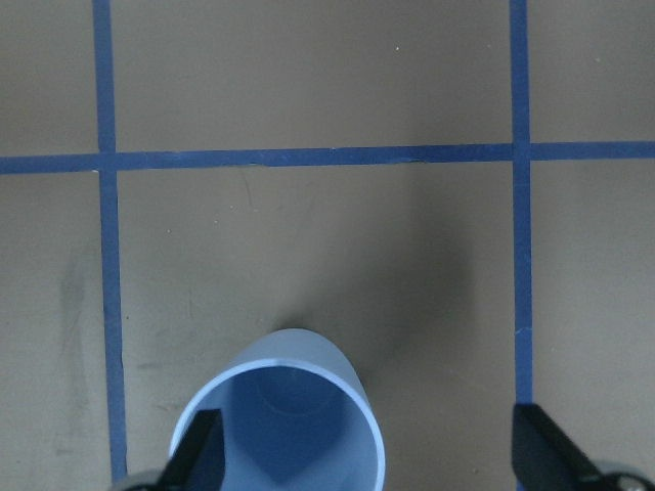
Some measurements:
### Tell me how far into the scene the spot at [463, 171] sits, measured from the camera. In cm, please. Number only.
27.0

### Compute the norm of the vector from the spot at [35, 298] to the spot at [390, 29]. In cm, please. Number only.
25.4

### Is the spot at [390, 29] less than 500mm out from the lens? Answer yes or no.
yes

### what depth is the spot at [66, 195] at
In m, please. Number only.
0.271

